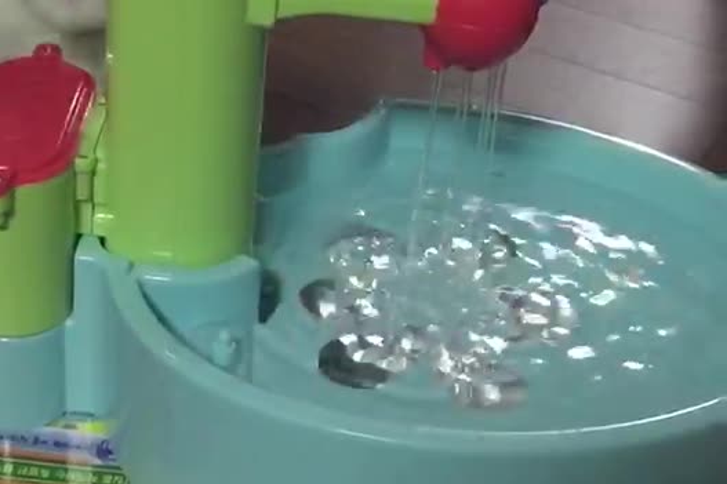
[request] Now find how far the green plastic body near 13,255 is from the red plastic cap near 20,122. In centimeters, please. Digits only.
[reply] 5.7
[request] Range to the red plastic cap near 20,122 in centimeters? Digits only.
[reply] 94.6
